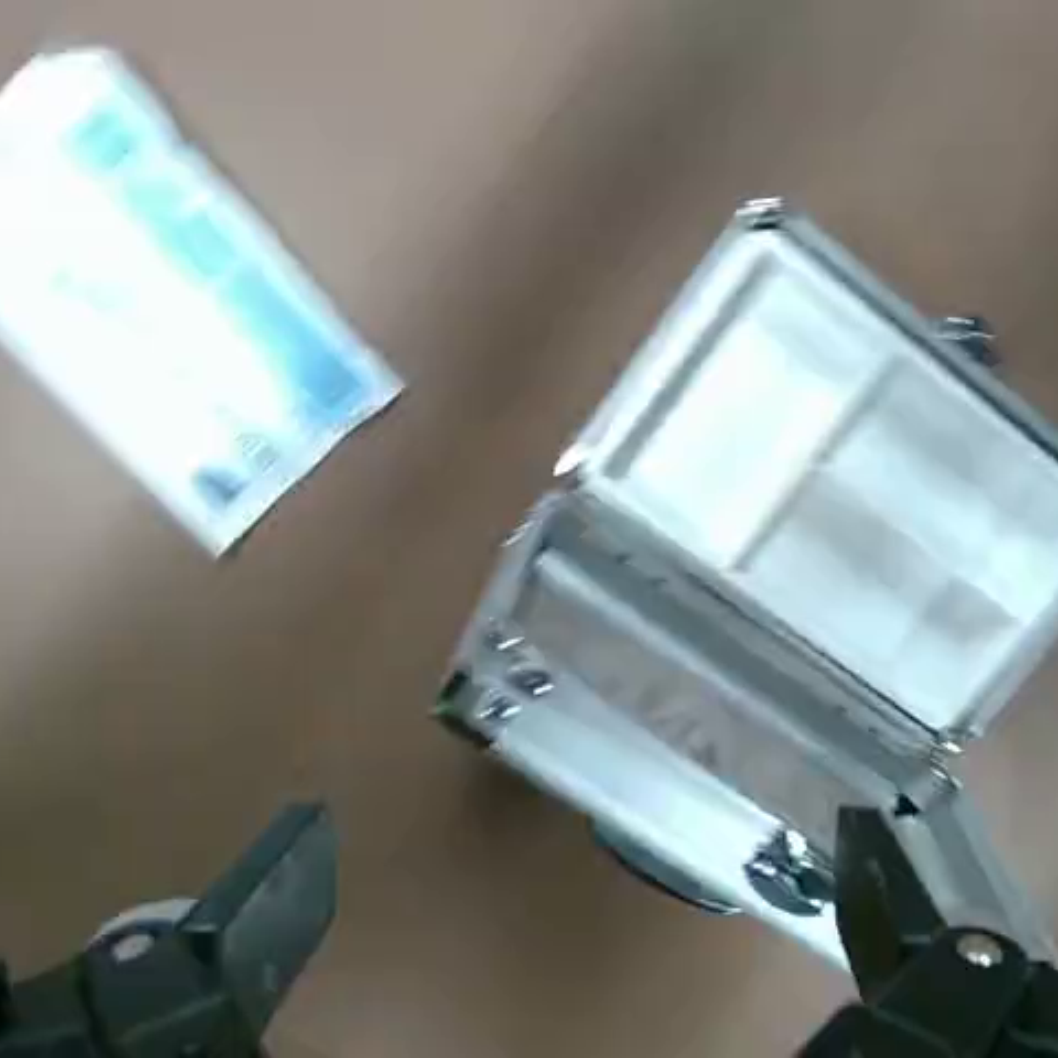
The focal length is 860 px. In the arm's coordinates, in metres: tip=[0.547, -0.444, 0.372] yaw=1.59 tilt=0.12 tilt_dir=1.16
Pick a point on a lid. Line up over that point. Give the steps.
Lid: pixel (843, 472)
Where the gripper would land: (569, 558)
Error right in the image ≈ 0.142 m
Error up in the image ≈ 0.035 m
Image right, in the arm's axes = (cos(yaw), sin(yaw)) = (cos(1.59), sin(1.59)) = (-0.019, 1.000)
Image up, in the arm's axes = (-sin(yaw), cos(yaw)) = (-1.000, -0.019)
Move = error right × image right + error up × image up = 0.142 × (-0.019, 1.000) + 0.035 × (-1.000, -0.019) = (-0.038, 0.141) m
Target = tip + move = (0.547, -0.444) + (-0.038, 0.141) = (0.509, -0.303) m
Length of the move = √((-0.038)² + 0.141²) = 0.146 m
Lined up before moving (within 0.02 m)? 0.146 ≥ 0.02, so no
